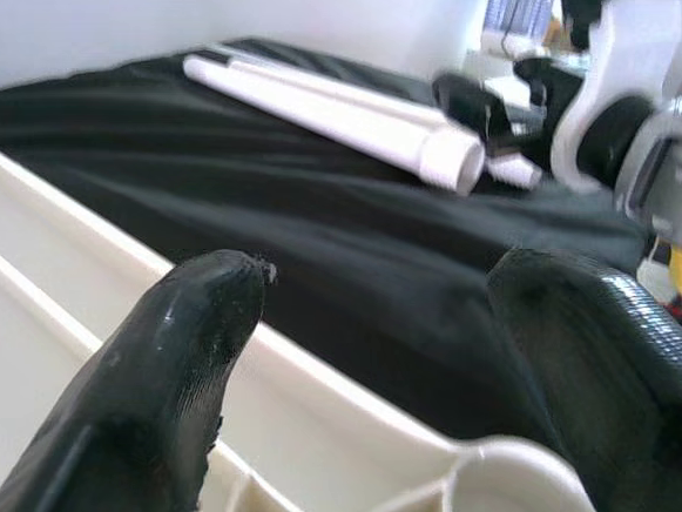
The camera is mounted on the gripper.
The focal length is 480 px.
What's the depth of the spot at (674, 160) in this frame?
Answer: 204 mm.
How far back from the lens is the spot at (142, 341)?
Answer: I'd say 63 mm.
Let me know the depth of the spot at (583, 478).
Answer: The camera is 77 mm from the spot at (583, 478).
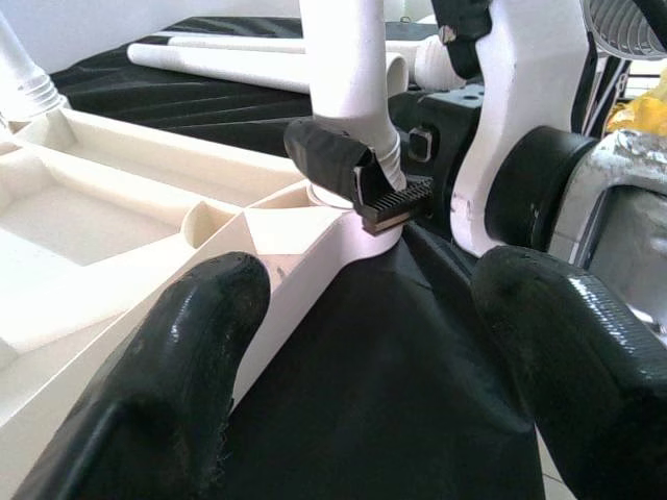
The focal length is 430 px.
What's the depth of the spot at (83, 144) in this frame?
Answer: 383 mm.
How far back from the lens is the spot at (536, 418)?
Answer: I'd say 79 mm.
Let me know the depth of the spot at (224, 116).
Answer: The camera is 431 mm from the spot at (224, 116).
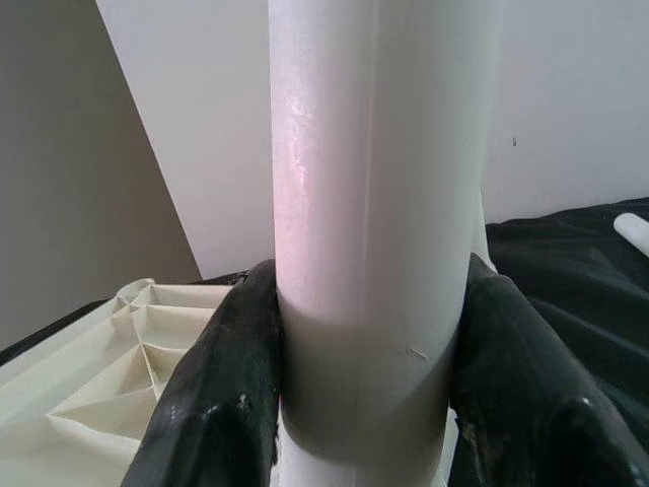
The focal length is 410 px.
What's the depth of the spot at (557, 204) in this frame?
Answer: 541 mm.
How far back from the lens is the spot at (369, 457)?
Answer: I'd say 73 mm.
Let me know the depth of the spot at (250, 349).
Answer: The camera is 63 mm from the spot at (250, 349).
